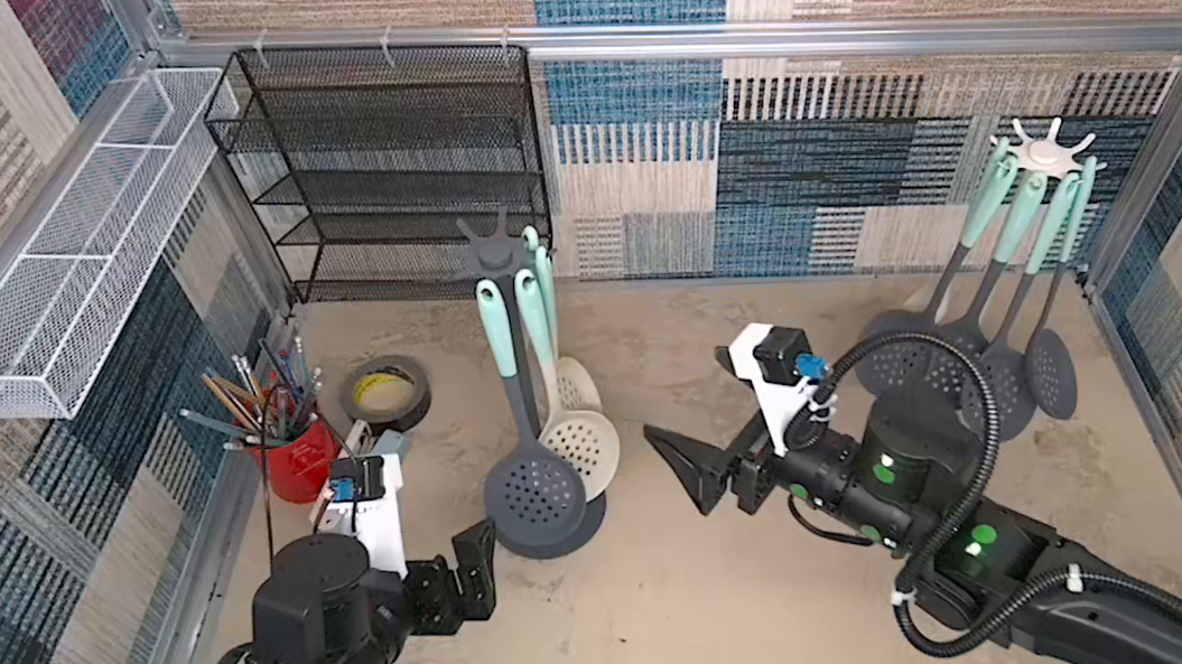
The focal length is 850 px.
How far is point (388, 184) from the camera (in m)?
1.124
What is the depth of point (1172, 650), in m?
0.476
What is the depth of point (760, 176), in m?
1.133
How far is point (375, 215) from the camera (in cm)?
115.5
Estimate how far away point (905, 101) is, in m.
1.054
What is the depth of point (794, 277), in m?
1.273
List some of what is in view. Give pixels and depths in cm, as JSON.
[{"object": "grey skimmer", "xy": [1050, 370], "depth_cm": 95.5}, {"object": "black wire mesh shelf", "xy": [364, 164], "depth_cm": 110.2}, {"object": "white wire mesh basket", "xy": [42, 339], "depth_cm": 72.0}, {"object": "black tape roll", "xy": [385, 390], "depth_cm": 110.0}, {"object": "grey utensil rack stand", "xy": [495, 254], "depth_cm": 69.3}]
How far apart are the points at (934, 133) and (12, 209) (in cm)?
100.0
